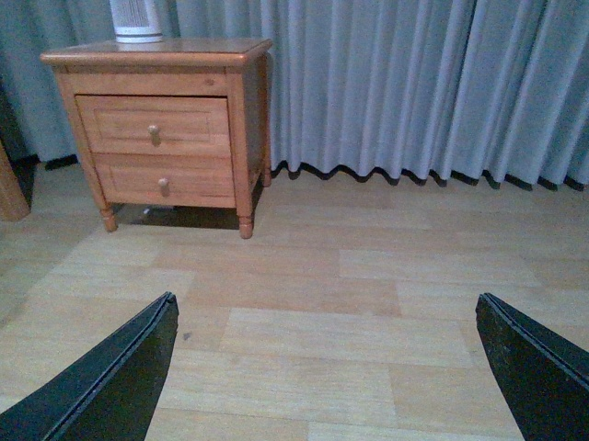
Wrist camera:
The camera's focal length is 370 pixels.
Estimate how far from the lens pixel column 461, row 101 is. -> 119.3 cm
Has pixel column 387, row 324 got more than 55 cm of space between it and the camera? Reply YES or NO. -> YES
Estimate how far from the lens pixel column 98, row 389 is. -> 6.7 cm
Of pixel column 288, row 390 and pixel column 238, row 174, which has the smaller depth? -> pixel column 288, row 390
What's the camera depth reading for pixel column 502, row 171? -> 135.0 cm
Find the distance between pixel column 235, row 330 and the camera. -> 80.0 cm
